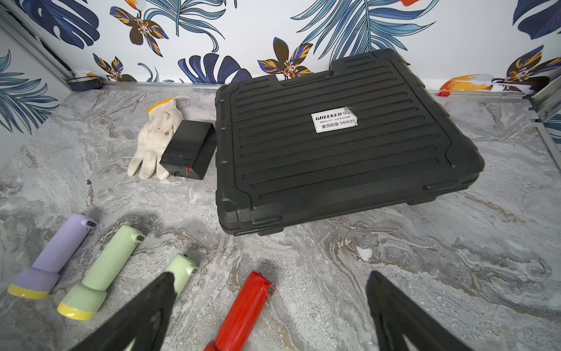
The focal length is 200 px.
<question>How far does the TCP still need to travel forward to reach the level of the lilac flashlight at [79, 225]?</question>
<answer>0.197 metres</answer>
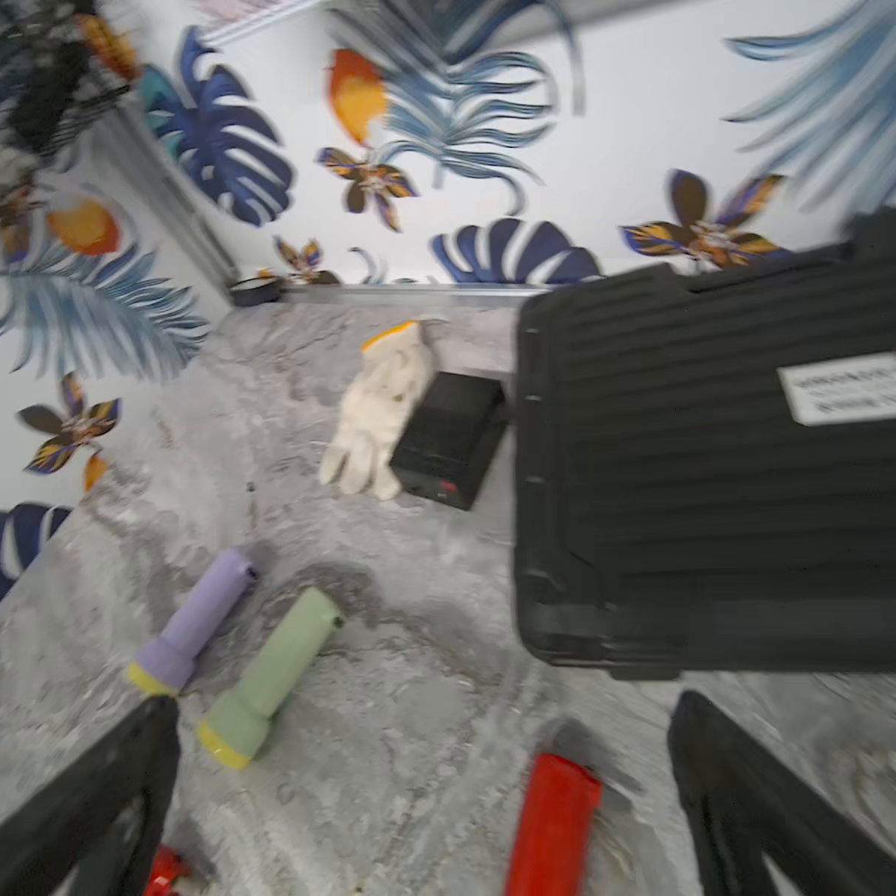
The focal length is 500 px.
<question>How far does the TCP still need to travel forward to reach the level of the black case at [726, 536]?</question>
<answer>0.153 metres</answer>
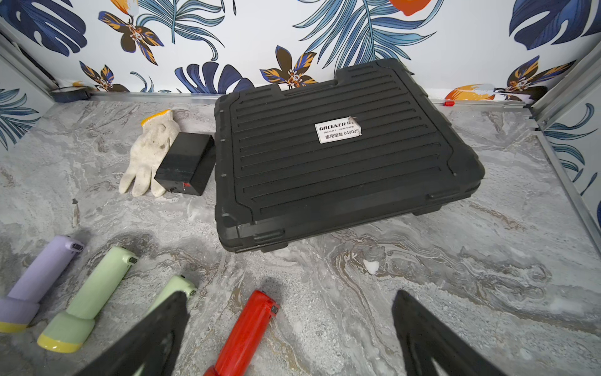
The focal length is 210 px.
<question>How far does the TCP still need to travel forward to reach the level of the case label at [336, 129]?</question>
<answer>0.267 metres</answer>
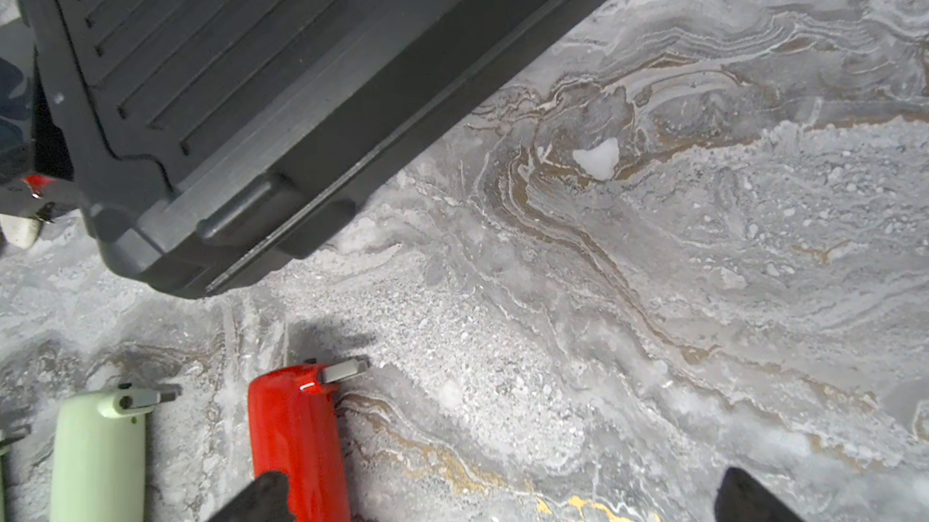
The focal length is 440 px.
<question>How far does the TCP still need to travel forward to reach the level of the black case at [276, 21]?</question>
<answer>0.125 metres</answer>
